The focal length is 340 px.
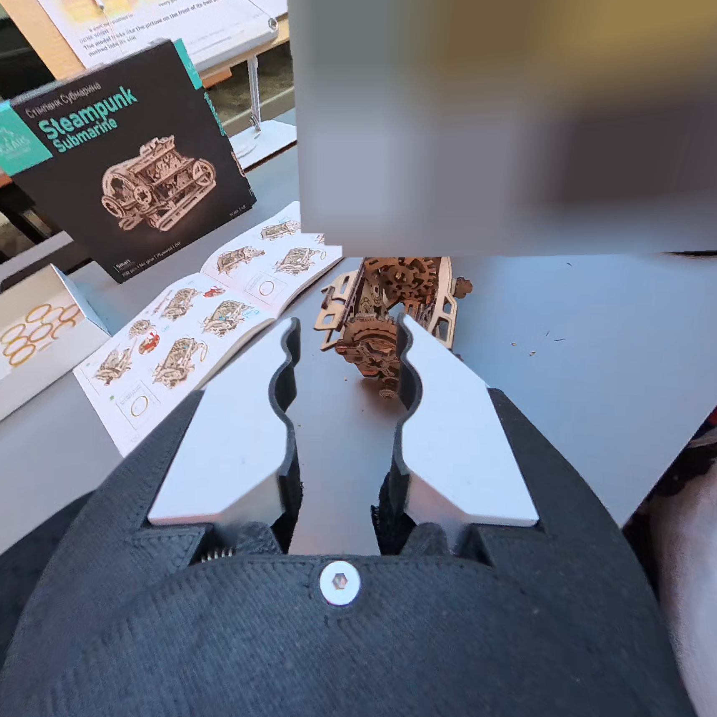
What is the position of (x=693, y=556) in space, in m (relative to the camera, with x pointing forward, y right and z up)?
(0.169, 0.162, -0.095)

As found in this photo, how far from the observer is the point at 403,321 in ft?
0.412

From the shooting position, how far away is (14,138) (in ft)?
0.907

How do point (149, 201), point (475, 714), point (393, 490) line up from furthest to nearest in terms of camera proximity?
point (149, 201), point (393, 490), point (475, 714)

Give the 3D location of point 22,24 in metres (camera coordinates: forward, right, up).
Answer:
(0.340, -0.360, 0.358)

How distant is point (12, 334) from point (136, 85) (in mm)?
308

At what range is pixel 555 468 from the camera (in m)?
0.073

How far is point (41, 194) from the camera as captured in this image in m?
0.306

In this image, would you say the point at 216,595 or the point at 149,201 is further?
the point at 149,201

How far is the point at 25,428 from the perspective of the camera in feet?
0.924

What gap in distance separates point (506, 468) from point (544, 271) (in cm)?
23.2

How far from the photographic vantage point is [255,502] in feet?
0.222

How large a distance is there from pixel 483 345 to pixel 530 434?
0.519 ft

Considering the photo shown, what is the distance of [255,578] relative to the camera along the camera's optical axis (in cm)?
5.1

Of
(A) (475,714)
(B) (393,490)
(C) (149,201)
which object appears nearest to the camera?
(A) (475,714)

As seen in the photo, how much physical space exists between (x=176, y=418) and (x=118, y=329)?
327 mm

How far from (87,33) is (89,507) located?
0.557 m

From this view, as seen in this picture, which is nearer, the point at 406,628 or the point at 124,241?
the point at 406,628

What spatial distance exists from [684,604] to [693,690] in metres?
0.031

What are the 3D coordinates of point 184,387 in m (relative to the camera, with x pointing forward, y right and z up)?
(0.261, -0.137, -0.022)

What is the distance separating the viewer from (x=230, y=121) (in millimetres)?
3488

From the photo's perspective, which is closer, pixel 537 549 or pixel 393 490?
pixel 537 549

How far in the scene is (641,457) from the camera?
0.171 metres
